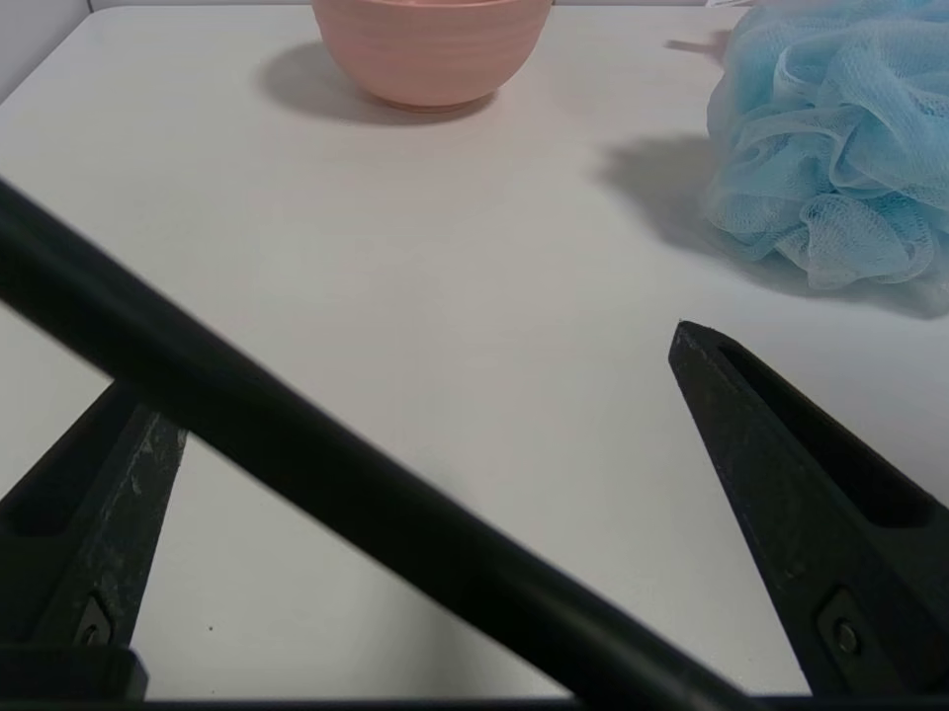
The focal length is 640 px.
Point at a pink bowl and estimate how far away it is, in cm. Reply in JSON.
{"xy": [428, 52], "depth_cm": 33.7}
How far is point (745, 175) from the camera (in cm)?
26.7
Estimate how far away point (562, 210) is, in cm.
31.8
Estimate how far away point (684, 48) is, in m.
0.481
